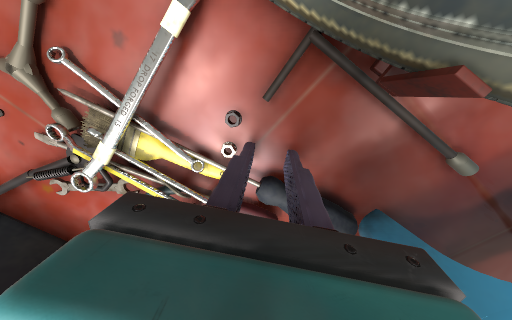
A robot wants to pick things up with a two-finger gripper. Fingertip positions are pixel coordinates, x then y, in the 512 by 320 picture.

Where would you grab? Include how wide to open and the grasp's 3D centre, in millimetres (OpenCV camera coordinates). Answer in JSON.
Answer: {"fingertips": [[221, 104], [246, 131]], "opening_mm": 39, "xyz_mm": [-24, -45, 200]}

